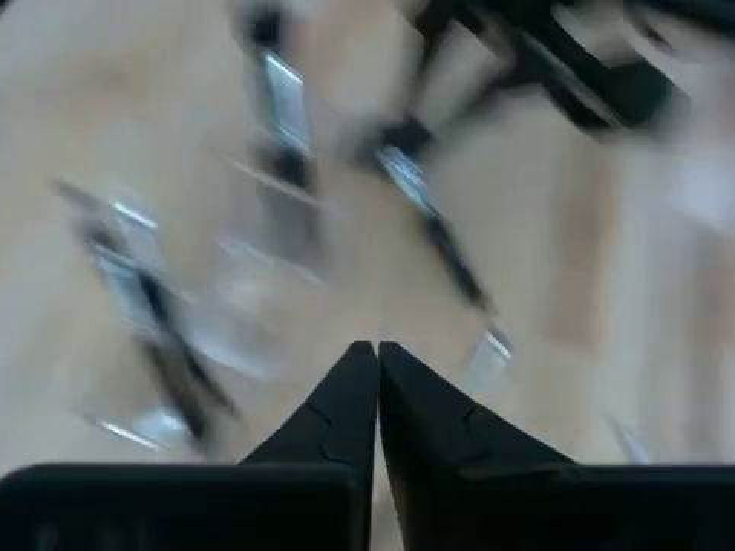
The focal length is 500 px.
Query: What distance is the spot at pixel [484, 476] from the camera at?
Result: 0.055 m
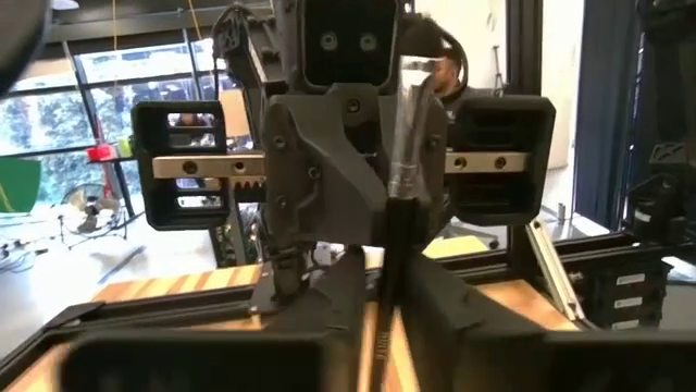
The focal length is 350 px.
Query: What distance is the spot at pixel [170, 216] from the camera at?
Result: 0.158 m
